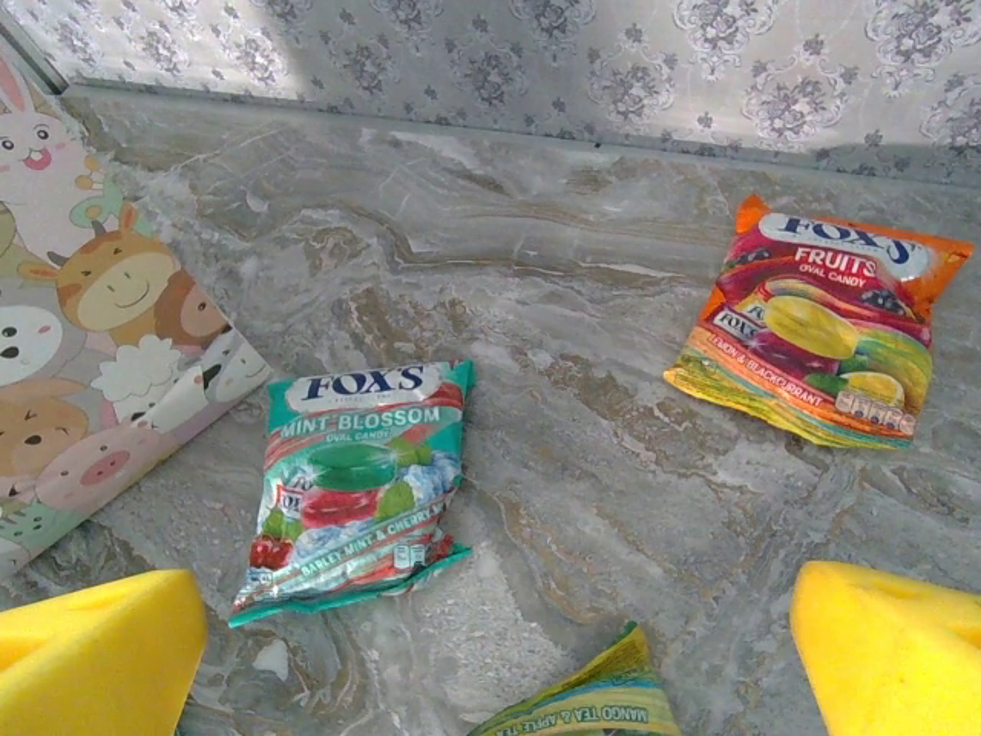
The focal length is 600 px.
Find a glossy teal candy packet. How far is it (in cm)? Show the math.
Location: (362, 451)
Edges: (348, 602), (357, 372)
Apparent size = √((357 − 348)² + (602 − 372)²) = 230 px
Actual size ≈ 13.4 cm
Depth = focal length × actual size / apparent size = 600 × 13.4 / 230 = 35.0 cm
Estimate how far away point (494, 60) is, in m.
0.47
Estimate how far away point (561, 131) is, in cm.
50.7
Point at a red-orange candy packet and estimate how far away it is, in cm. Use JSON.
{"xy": [813, 336], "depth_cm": 33.5}
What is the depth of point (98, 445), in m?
0.34
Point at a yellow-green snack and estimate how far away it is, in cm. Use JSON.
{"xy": [615, 696], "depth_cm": 26.6}
